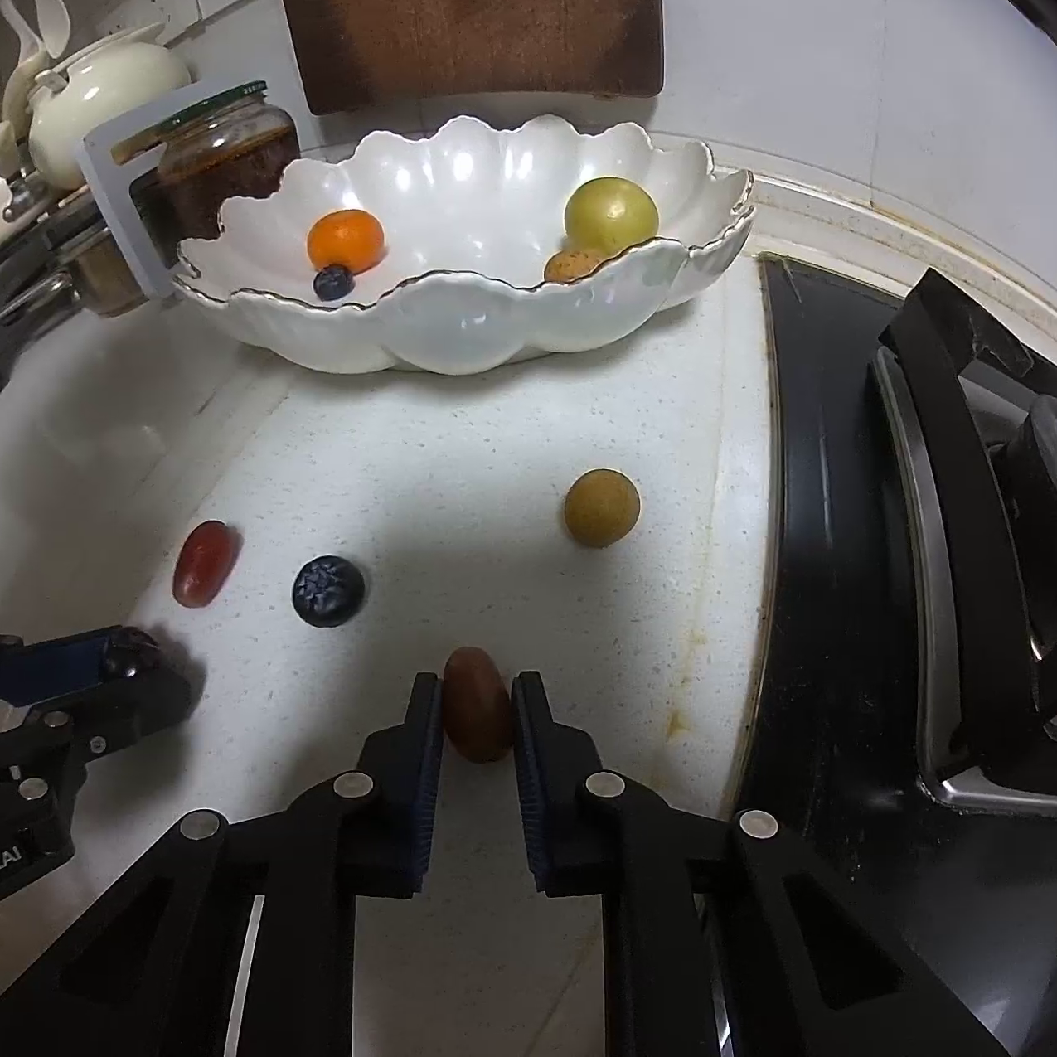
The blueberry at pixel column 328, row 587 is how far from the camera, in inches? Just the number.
5.6
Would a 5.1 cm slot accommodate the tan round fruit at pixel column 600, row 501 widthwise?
yes
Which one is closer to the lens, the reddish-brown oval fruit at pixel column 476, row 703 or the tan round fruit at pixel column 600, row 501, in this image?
reddish-brown oval fruit
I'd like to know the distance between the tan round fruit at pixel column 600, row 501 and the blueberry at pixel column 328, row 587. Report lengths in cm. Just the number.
8.1
